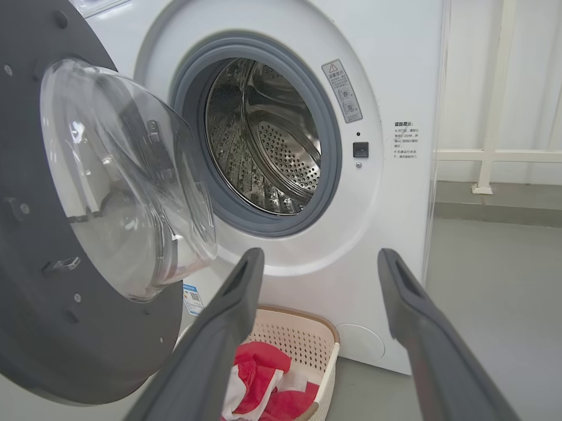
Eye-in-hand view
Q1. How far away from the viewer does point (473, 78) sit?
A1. about 1.107 meters

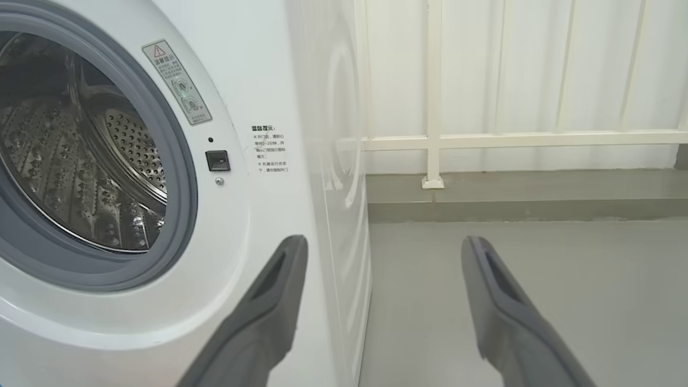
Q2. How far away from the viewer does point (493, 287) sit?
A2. about 0.085 meters

